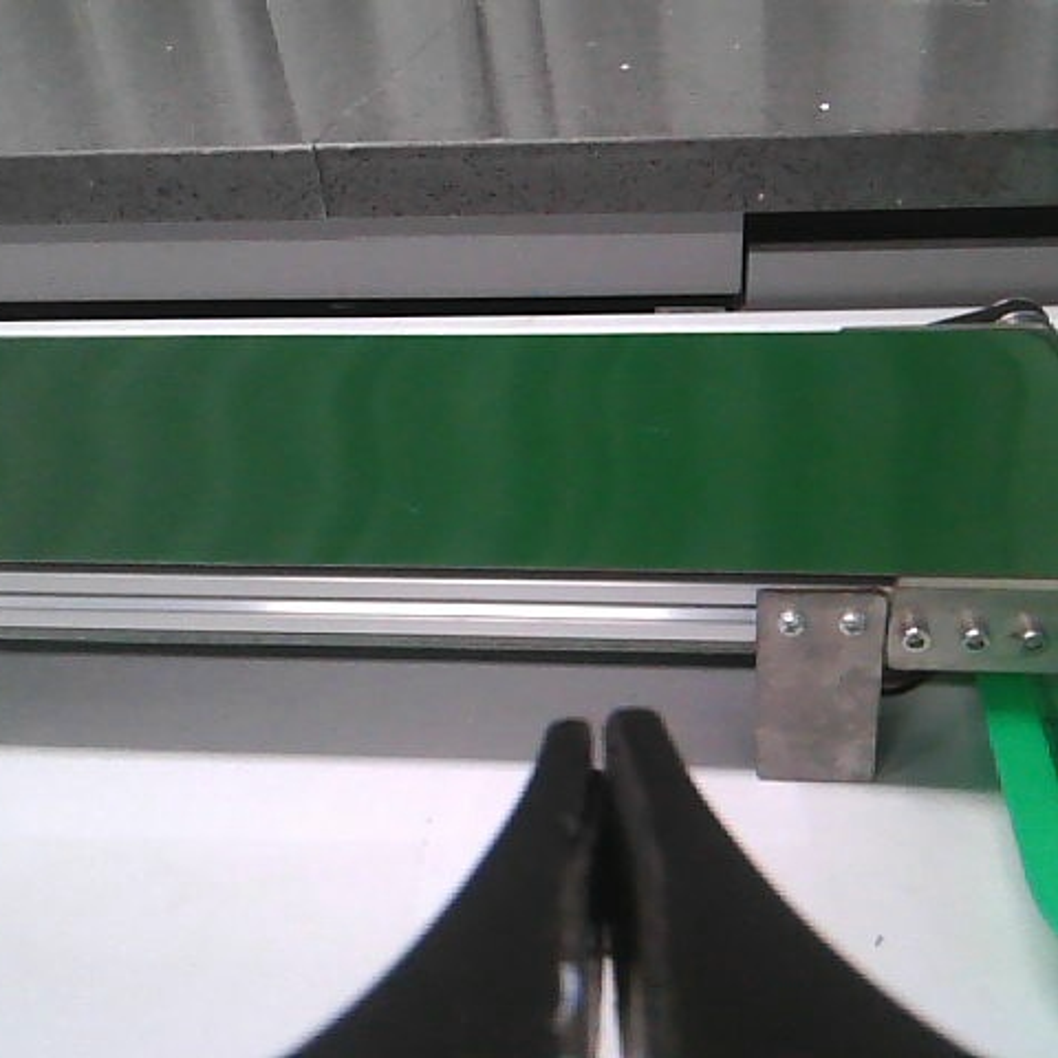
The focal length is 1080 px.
<question>Where along the depth axis is the metal bracket, counting from the camera? Answer in cm.</question>
<answer>29.2 cm</answer>
<question>I'm about to grab the metal bracket. How wide is it? Answer in cm.</question>
<answer>3.3 cm</answer>
